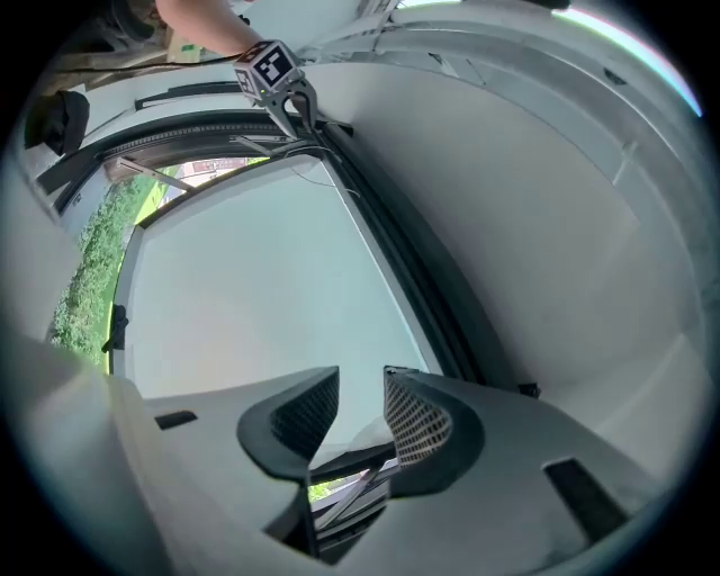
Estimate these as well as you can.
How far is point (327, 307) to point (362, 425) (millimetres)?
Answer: 222 mm
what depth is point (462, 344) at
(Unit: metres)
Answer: 0.215 m
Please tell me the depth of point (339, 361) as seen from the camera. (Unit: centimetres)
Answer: 28.5 cm
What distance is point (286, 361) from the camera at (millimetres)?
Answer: 275 mm
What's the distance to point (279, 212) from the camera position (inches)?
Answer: 16.3 in
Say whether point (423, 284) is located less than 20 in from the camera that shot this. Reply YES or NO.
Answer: YES
